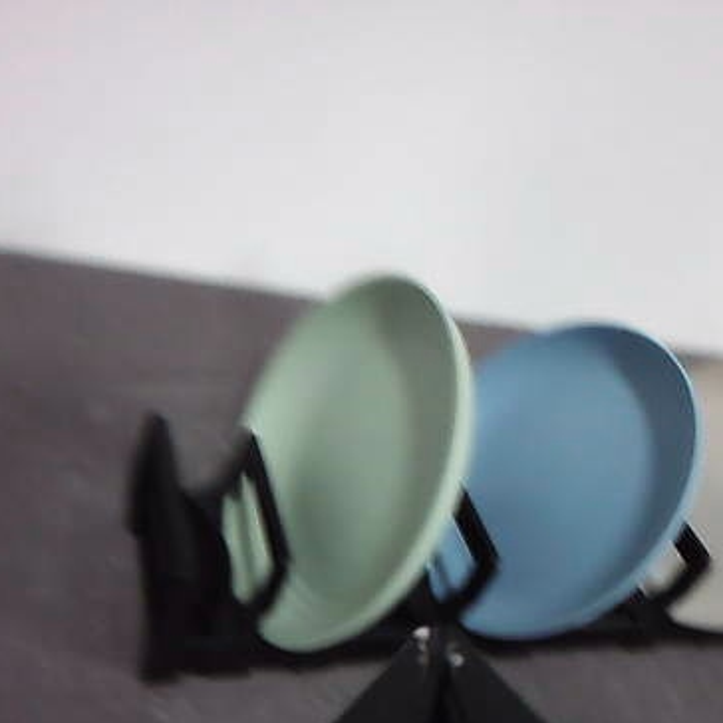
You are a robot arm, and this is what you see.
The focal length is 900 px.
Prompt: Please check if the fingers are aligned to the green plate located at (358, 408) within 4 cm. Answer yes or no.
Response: no

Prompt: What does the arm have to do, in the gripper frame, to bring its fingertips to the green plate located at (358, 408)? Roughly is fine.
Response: left: 4 cm; down: 7 cm; forward: 37 cm

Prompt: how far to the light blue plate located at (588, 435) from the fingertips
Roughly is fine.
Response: 43 cm

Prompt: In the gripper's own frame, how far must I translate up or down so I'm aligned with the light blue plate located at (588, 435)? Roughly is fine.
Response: down: 10 cm

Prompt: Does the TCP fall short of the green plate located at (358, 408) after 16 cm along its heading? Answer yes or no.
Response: yes

